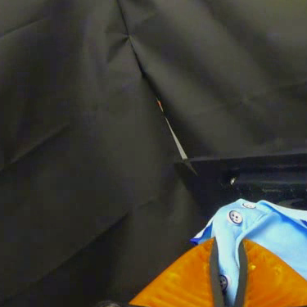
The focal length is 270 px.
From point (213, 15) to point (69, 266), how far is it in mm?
984

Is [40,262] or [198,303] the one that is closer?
[198,303]

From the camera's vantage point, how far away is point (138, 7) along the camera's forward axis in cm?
78.5

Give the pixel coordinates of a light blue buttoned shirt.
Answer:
(299, 240)

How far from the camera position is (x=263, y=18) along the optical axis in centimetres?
62.2

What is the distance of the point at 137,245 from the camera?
2.741 ft

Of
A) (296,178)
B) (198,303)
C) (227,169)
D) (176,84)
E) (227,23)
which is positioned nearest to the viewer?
(198,303)

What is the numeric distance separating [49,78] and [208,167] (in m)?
0.618

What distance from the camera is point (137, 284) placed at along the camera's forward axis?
82.5 centimetres

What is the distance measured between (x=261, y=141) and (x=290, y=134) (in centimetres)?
9.6

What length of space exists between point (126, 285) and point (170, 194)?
405 mm

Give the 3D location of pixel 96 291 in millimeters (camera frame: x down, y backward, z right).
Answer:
(519, -771, -228)

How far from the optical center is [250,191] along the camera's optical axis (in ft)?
1.061

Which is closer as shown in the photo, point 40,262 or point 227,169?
point 227,169

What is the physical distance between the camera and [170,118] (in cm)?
87.5

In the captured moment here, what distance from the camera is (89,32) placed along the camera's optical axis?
79.3cm

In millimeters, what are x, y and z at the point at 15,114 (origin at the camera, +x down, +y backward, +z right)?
(-112, -699, -411)

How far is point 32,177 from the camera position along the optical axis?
722 mm
